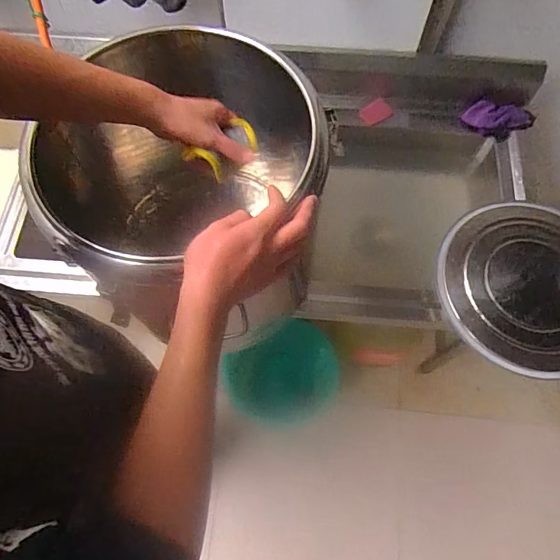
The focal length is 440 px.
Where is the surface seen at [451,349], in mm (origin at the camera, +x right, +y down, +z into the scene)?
(514, 207, 1333)

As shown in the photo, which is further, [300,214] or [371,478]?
[371,478]

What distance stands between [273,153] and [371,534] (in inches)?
49.99

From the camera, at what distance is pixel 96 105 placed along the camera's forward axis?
540mm

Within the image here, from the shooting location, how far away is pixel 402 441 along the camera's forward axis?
61.39 inches

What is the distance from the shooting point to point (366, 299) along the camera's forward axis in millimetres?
889

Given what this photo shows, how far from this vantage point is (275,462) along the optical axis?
62.00 inches

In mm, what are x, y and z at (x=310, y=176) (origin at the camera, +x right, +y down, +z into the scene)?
(38, -127, 547)

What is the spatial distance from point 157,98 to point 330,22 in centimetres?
56.9

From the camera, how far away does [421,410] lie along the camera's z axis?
157.1 cm

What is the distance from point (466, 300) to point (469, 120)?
46.3 centimetres

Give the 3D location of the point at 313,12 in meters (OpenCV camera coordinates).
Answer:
(0.068, -0.546, 0.907)

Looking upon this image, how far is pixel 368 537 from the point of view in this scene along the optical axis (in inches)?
57.20

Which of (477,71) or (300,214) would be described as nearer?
(300,214)

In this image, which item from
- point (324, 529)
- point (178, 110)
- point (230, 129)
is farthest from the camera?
point (324, 529)

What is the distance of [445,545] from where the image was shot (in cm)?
142.7

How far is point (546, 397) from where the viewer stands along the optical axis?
1.486m

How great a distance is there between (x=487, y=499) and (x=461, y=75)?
1.303 m

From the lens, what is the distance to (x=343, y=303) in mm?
890

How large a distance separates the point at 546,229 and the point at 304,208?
0.643 metres

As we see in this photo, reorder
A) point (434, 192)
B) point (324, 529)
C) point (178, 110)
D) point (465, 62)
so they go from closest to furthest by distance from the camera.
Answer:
1. point (178, 110)
2. point (465, 62)
3. point (434, 192)
4. point (324, 529)

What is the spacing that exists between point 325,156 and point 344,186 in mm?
604

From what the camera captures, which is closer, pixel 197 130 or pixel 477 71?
pixel 197 130
